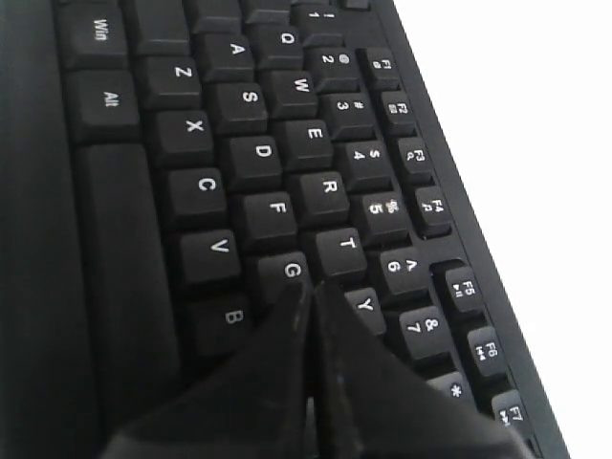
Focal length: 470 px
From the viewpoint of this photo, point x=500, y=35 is 24.3 centimeters away.
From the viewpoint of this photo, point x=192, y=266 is 12.1 centimeters away.
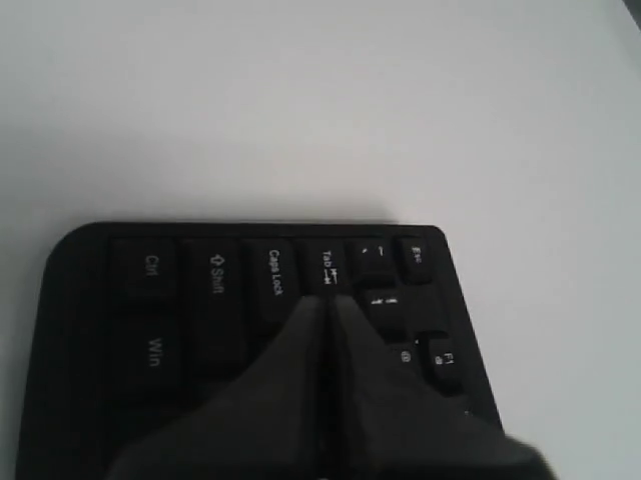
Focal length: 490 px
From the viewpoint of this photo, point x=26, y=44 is 17.3 centimeters away.
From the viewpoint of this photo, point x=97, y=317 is 13.3 centimeters away.
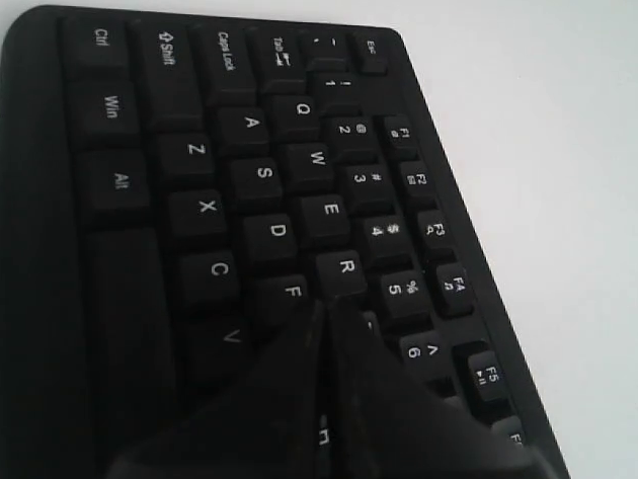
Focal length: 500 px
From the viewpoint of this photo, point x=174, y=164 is 14.0 centimeters away.
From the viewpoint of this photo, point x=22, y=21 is 14.7 centimeters away.
